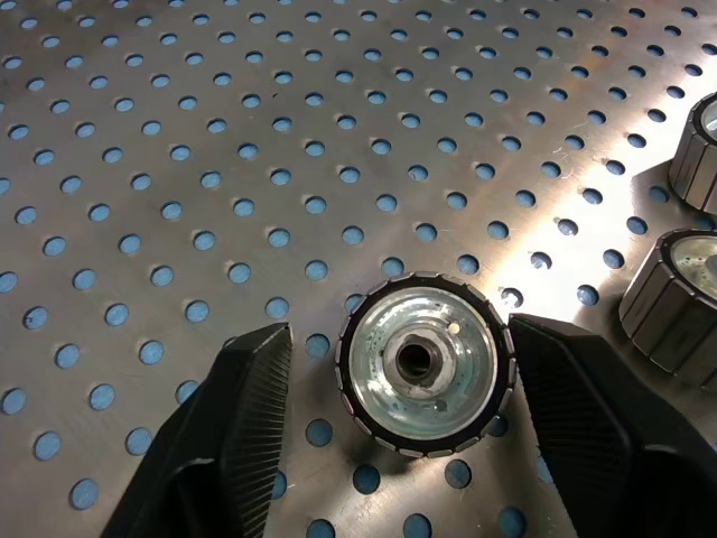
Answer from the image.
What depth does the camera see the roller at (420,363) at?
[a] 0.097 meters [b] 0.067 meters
a
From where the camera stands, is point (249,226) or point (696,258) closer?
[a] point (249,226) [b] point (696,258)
b
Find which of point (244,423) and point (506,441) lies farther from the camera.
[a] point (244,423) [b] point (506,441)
b
